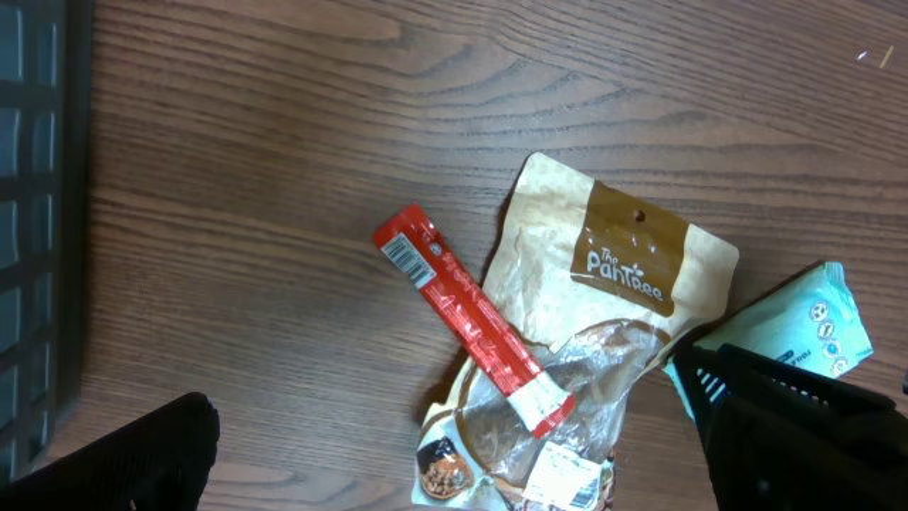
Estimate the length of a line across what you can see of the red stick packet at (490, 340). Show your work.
Physical size ≈ 15.7 cm
Edge pixels: (392, 219), (558, 424)
Size in the image = sqrt((558 - 392)^2 + (424 - 219)^2) = 264 px
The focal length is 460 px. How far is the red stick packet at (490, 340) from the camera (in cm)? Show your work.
Distance = focal length * physical size / size in the image = 460 * 15.7 / 264 = 27.4 cm
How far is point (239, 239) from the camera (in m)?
0.259
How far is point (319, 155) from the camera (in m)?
0.254
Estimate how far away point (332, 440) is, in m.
0.296
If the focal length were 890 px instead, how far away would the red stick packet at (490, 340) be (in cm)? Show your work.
Distance = focal length * physical size / size in the image = 890 * 15.7 / 264 = 52.9 cm
